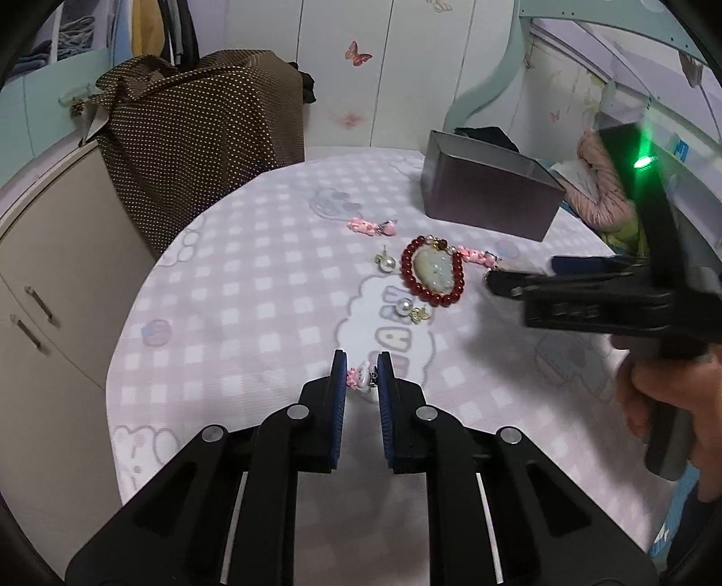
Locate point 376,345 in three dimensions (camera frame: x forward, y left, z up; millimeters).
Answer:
(160, -9, -32)

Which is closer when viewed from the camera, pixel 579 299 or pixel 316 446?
pixel 316 446

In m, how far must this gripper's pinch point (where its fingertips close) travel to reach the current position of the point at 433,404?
0.05

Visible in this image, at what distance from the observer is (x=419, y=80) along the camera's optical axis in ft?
3.42

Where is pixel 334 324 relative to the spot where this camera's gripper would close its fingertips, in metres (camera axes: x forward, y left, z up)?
(0.038, 0.016, 0.014)

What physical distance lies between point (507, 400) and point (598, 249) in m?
0.31

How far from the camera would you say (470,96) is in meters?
1.09

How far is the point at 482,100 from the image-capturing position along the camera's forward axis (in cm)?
110.3

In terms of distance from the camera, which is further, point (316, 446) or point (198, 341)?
point (198, 341)

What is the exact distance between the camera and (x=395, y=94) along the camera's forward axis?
1100mm

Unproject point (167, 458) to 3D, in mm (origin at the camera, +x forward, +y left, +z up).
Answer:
(96, 100, -86)

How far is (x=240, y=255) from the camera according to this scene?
0.663 ft

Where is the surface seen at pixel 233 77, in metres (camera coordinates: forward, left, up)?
(0.408, 0.272, 0.450)

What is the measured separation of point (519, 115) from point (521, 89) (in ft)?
0.56

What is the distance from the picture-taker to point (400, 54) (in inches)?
36.93

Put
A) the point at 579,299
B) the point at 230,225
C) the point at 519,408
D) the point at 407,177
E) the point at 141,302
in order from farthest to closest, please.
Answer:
the point at 407,177 → the point at 230,225 → the point at 141,302 → the point at 519,408 → the point at 579,299

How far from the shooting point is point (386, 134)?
4.131 feet

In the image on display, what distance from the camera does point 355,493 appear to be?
4.03 inches

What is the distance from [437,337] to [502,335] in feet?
0.16

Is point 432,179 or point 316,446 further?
point 432,179

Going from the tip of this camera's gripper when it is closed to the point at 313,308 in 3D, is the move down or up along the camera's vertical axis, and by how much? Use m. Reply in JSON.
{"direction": "up", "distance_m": 0.023}

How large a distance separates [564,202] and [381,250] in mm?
1419

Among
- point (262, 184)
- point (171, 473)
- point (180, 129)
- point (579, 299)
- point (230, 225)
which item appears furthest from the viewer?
point (180, 129)

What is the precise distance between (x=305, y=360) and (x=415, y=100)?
1420 mm

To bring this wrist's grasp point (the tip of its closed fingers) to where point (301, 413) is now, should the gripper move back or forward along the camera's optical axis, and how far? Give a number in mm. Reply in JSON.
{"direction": "back", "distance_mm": 53}

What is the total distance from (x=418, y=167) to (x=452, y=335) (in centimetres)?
27.0

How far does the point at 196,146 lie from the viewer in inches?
19.66
